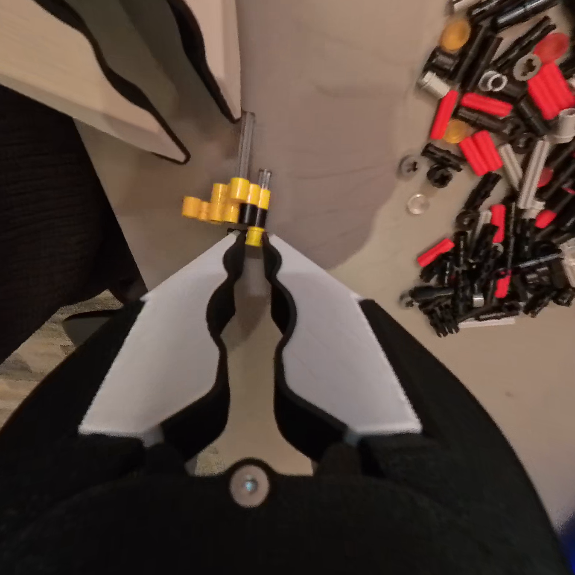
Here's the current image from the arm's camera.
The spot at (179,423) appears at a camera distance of 2.6 inches.
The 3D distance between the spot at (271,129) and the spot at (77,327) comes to 12.1 inches.
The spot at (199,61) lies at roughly 3.7 inches from the camera.
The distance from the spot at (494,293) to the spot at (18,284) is 9.8 inches.
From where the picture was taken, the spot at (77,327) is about 13.2 inches away.
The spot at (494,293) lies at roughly 6.4 inches from the camera.
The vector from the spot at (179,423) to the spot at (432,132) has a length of 5.0 inches.
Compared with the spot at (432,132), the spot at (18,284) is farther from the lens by 2.3 inches.
